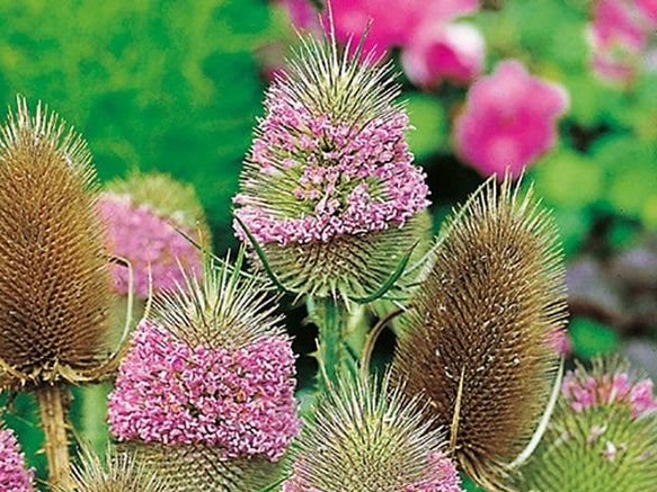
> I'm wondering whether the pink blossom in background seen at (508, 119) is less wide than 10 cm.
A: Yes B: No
A: Yes
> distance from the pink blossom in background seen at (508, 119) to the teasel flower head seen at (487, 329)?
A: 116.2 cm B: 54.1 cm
B: 54.1 cm
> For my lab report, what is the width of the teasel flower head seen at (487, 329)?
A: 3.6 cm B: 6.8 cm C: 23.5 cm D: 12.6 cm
A: 3.6 cm
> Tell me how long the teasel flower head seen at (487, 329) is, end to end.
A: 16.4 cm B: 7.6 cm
B: 7.6 cm
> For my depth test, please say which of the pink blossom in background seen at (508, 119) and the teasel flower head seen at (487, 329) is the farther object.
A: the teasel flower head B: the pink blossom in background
B: the pink blossom in background
